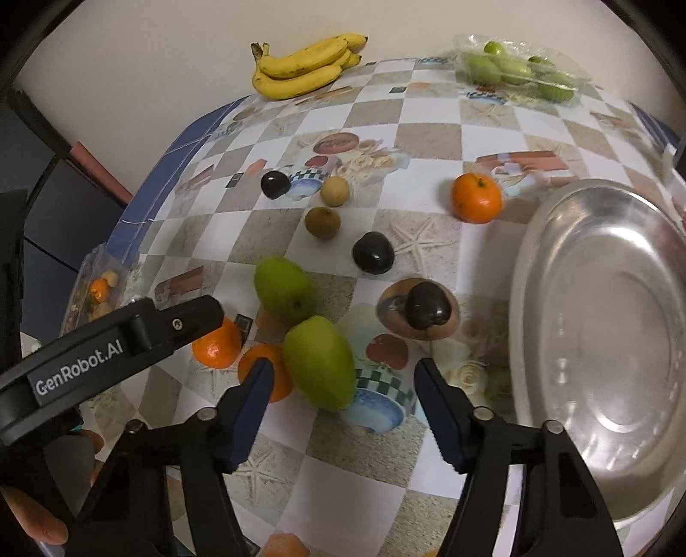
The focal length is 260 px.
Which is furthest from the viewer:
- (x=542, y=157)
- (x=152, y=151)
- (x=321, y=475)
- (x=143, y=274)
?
(x=152, y=151)

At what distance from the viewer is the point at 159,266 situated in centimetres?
28.3

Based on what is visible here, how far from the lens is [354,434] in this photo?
14.0cm

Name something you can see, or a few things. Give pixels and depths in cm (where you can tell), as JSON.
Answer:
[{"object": "bowl", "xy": [600, 309]}, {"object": "green fruit", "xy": [320, 369], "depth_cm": 12.9}]

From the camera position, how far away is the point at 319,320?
143 mm

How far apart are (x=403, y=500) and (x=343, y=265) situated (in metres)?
0.162

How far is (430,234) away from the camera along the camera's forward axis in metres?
0.175

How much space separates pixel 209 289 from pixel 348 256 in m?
0.139

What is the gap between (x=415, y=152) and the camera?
0.209 metres

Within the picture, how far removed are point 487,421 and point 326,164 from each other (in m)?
0.251

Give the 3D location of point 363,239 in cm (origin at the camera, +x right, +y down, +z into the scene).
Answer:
(1.4, -3.5, 16.5)

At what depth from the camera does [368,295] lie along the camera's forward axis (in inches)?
6.82

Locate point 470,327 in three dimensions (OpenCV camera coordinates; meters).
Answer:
(0.077, 0.020, 0.143)

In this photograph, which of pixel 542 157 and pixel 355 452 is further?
pixel 542 157

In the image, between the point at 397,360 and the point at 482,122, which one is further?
the point at 482,122

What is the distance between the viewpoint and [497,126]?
19.1 cm

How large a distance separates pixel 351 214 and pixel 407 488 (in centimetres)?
19.8

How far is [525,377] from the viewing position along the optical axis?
0.311 ft
